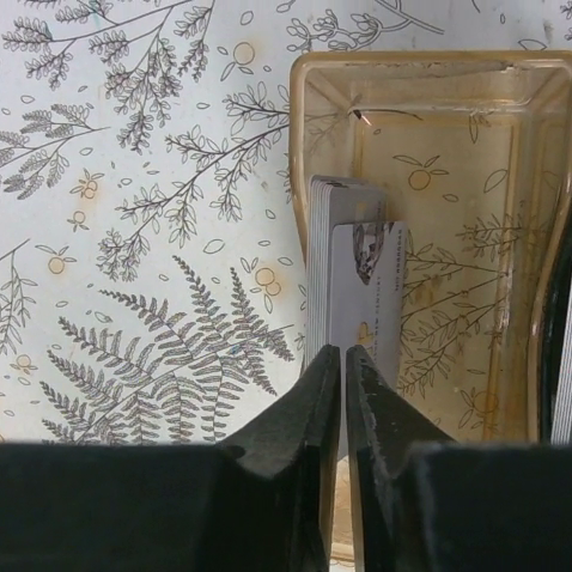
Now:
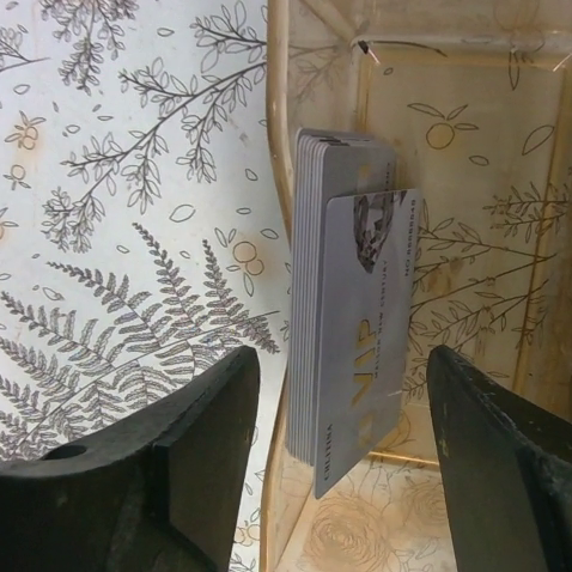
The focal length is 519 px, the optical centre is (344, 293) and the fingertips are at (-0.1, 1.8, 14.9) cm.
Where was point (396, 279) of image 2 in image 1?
[388, 292]
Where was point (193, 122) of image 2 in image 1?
[223, 174]
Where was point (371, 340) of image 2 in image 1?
[369, 340]
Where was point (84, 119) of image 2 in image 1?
[135, 173]
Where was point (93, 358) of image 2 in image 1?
[135, 371]
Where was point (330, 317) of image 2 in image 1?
[337, 317]
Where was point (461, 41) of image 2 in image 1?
[432, 108]
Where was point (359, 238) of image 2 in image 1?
[357, 257]
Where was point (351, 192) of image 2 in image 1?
[350, 222]
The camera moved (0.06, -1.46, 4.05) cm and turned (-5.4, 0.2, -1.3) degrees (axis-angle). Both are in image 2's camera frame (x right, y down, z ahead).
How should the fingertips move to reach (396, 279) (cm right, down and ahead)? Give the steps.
Match in image 1: (388, 292)
Lens distortion: small
Without the rotation = (388, 292) rotated by (5.4, -0.2, 1.3) degrees = (387, 244)
Parallax in y = 244 − 279 = -35 px
Pixels from centre = 244 − 293 = -49 px
Depth = (focal length × move down − pixels from centre × move ahead) / parallax = (519 × (-1.46) − (-49) × 4.05) / (-35) = (-757.74 − (-198.45)) / (-35) = -559.29 / (-35) = 16.0 cm
Right of the camera = (x − centre x) × depth / focal length = (396 − 344) × 16.0 / 519 = 1.6 cm
Down from the camera = (y − centre y) × depth / focal length = (279 − 293) × 16.0 / 519 = -0.4 cm
Offset = (right, down, depth) − fingertips = (1.6, -0.4, 16.0) − (-0.1, 1.8, 14.9) = (1.7, -2.2, 1.1) cm
Would the fingertips close on that exact spot? no
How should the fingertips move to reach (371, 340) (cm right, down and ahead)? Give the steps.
Match in image 1: (369, 340)
Lens distortion: small
Without the rotation = (369, 340) rotated by (5.4, -0.2, 1.3) degrees = (367, 291)
Parallax in y = 291 − 340 = -49 px
Pixels from centre = 291 − 293 = -2 px
Depth = (focal length × move down − pixels from centre × move ahead) / parallax = (519 × (-1.46) − (-2) × 4.05) / (-49) = (-757.74 − (-8.1)) / (-49) = -749.64 / (-49) = 15.3 cm
Right of the camera = (x − centre x) × depth / focal length = (371 − 344) × 15.3 / 519 = 0.8 cm
Down from the camera = (y − centre y) × depth / focal length = (340 − 293) × 15.3 / 519 = 1.4 cm
Offset = (right, down, depth) − fingertips = (0.8, 1.4, 15.3) − (-0.1, 1.8, 14.9) = (0.9, -0.4, 0.4) cm
Would the fingertips close on that exact spot? maybe
